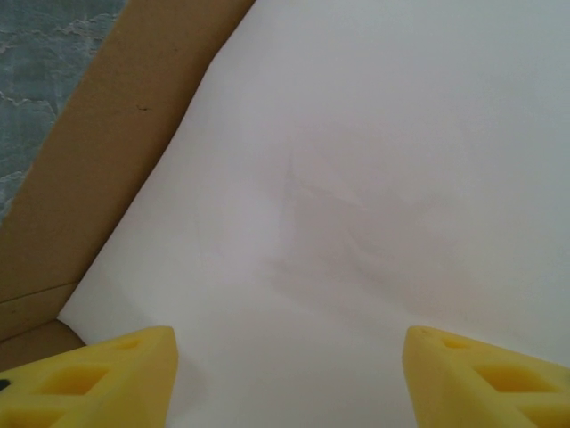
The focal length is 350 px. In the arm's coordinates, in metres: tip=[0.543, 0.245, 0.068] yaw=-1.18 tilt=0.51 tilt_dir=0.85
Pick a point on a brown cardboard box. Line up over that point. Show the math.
Brown cardboard box: at (116, 135)
Spot straight below the gripper: (306, 317)
Error right in the image ≈ -0.056 m
Error up in the image ≈ 0.059 m
Image right, in the arm's axes = (cos(yaw), sin(yaw)) = (cos(-1.18), sin(-1.18)) = (0.381, -0.925)
Image up, in the arm's axes = (-sin(yaw), cos(yaw)) = (0.925, 0.381)
Move = error right * image right + error up * image up = -0.056 * (0.381, -0.925) + 0.059 * (0.925, 0.381) = (0.033, 0.074) m
Goal = tip + move = (0.543, 0.245) + (0.033, 0.074) = (0.576, 0.319) m
Length of the move = sqrt(0.033^2 + 0.074^2) = 0.081 m
Lined up before the move (within 0.02 m)? 0.081 >= 0.02, so no
